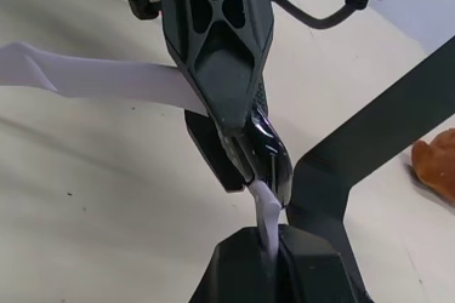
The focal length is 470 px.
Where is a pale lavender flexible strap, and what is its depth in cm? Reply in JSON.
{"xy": [17, 63], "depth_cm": 12.5}
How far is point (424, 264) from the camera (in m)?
0.371
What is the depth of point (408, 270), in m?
0.348
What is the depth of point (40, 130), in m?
0.204
